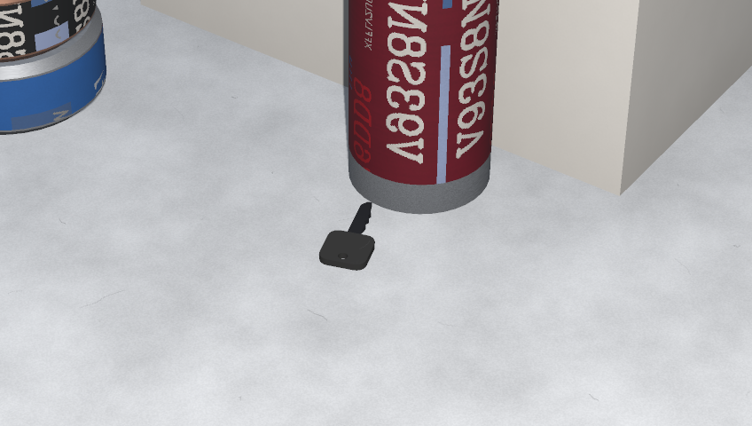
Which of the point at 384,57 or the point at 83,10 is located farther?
the point at 83,10

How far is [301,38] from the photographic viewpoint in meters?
0.93

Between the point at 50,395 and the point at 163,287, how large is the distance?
7.3 centimetres

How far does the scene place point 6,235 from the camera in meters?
0.84

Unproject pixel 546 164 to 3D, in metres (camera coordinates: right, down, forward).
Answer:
(0.073, -0.021, 0.879)

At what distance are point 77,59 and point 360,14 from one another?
14.5 centimetres

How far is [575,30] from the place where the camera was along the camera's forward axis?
0.83 m

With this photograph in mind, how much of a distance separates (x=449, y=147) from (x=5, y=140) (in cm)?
19.7

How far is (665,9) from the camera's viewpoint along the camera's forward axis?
2.728ft

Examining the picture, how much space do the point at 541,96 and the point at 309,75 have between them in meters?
0.12

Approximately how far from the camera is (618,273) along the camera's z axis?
2.699 feet

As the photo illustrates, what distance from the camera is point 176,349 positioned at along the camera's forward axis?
784 mm

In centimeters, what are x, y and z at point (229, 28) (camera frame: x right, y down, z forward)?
(-6.8, -8.5, 95.3)

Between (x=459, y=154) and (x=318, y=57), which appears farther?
(x=318, y=57)

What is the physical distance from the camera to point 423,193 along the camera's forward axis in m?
0.85

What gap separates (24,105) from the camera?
882 mm

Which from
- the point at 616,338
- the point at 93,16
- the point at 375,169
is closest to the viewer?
the point at 616,338

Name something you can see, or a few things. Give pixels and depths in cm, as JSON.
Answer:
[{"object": "key", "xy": [349, 243], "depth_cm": 83.1}]
